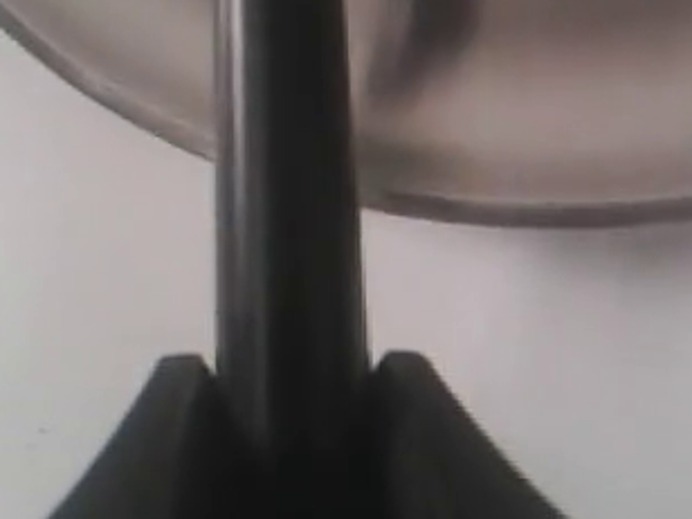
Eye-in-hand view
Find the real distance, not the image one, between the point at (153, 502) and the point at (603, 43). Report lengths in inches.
4 inches.

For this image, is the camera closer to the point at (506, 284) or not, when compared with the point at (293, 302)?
Nope.

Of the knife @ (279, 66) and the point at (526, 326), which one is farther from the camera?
The point at (526, 326).

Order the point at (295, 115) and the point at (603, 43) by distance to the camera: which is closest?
The point at (295, 115).

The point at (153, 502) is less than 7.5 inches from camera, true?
Yep.

